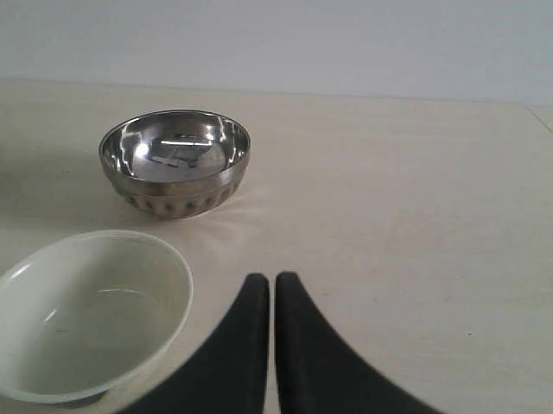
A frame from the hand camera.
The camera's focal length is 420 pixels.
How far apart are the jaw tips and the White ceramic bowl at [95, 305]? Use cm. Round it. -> 24
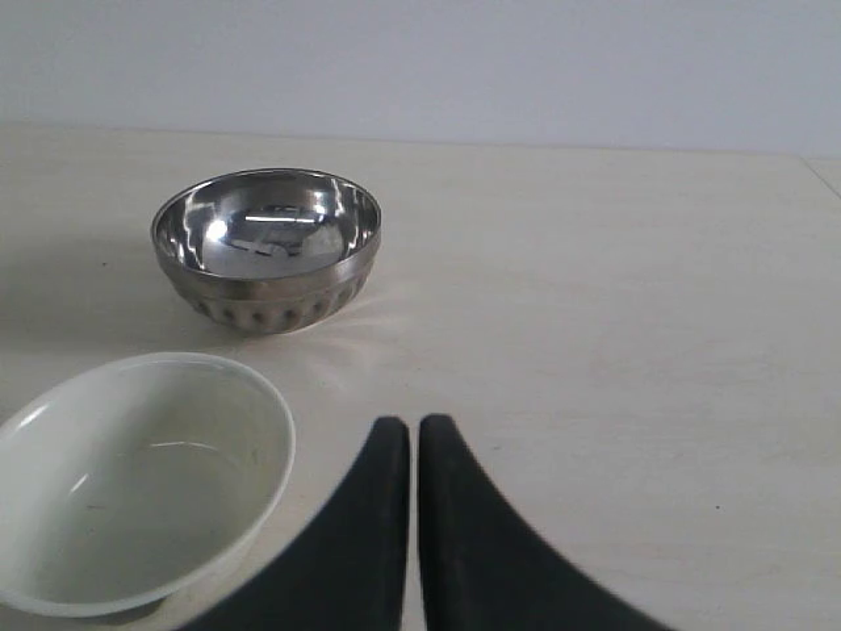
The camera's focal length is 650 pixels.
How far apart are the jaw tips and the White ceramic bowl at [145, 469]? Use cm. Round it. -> 24
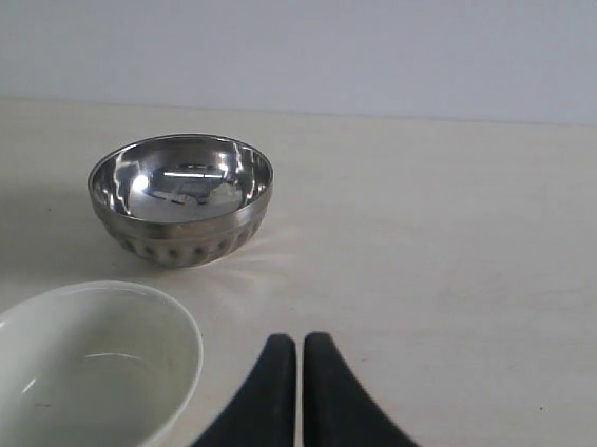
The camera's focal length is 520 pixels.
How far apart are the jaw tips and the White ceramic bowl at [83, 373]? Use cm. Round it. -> 24
